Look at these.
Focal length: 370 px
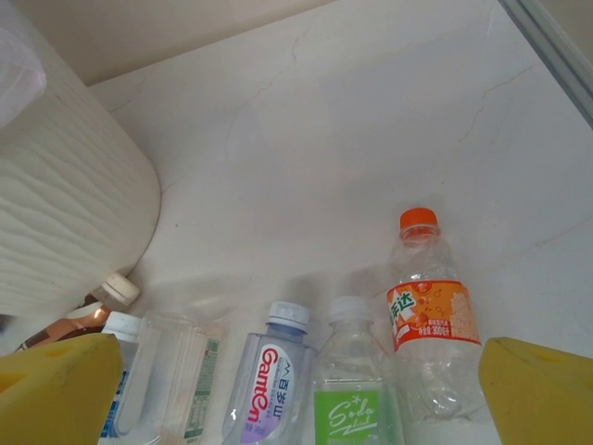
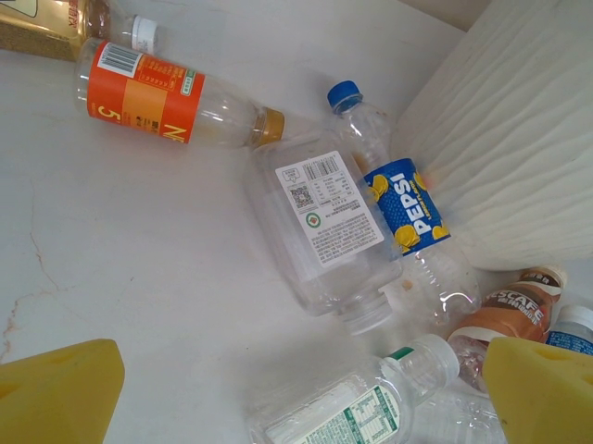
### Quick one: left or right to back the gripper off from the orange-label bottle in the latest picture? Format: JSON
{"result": "right"}

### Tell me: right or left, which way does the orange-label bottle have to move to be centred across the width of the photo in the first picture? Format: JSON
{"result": "left"}

